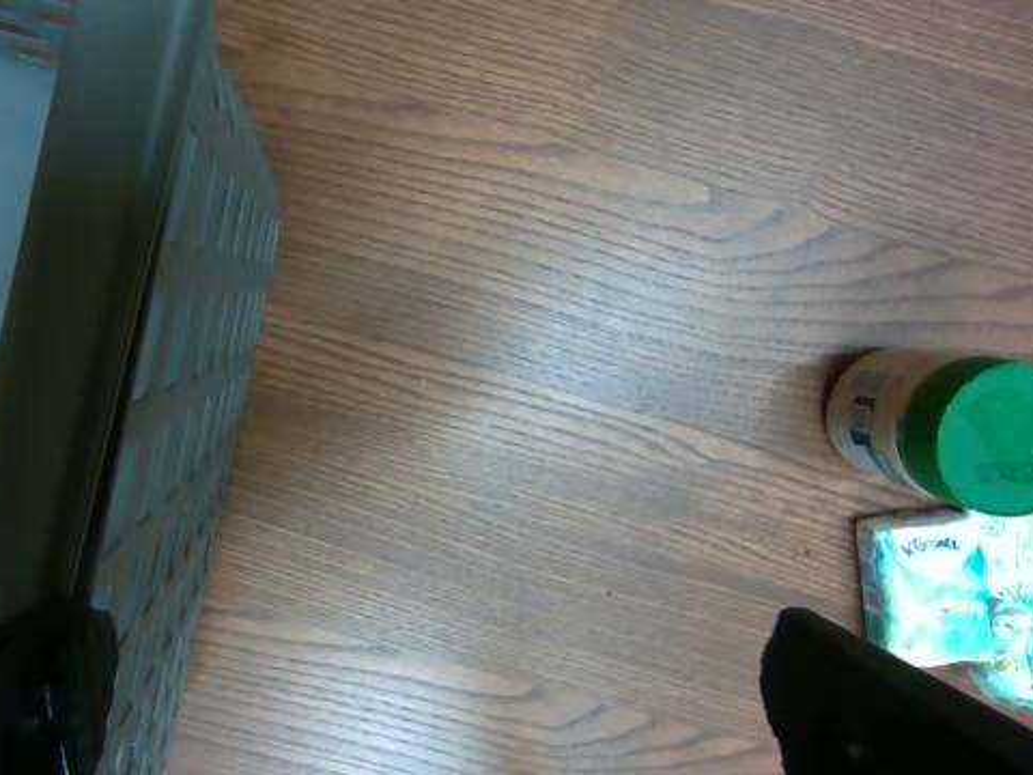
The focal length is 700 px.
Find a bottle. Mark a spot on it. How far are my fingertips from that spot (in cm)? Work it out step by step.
Where the fingertips would meet: pixel (424, 636), depth ≈ 9.5 cm
Bottle: pixel (971, 427), depth ≈ 28.5 cm
Forward = object depth - fingertip depth = 28.5 - 9.5 = 19.0 cm
Right of the fingertips ≈ 22.4 cm
Down from the fingertips ≈ -1.8 cm
Straight-line distance = √(forward² + right² + down²) = √(19.0² + 22.4² + (-1.8)²) = 29.4 cm
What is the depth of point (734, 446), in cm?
37.5
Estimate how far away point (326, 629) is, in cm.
38.9
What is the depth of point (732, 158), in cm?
35.9
